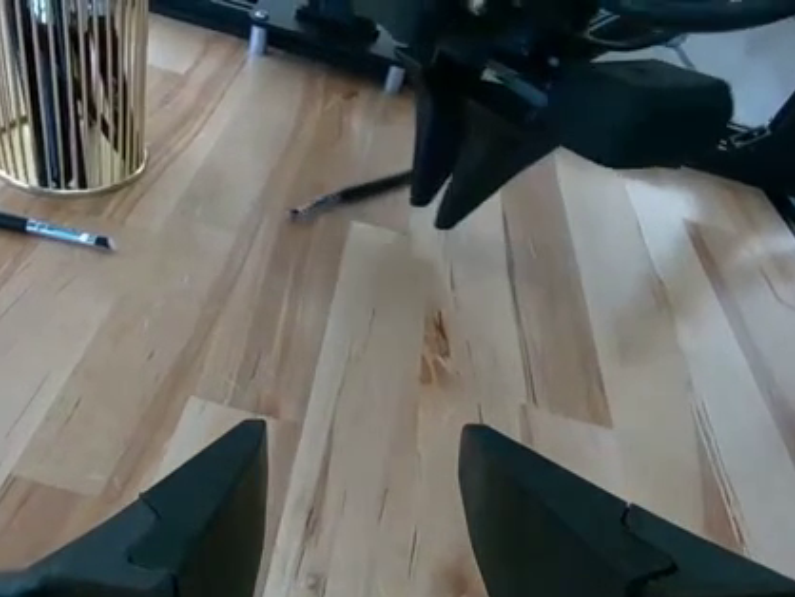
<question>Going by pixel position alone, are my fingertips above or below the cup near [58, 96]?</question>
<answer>Below.</answer>
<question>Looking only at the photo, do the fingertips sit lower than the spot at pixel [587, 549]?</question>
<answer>No.</answer>
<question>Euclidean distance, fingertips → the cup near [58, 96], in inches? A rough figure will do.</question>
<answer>Approx. 10 inches.</answer>
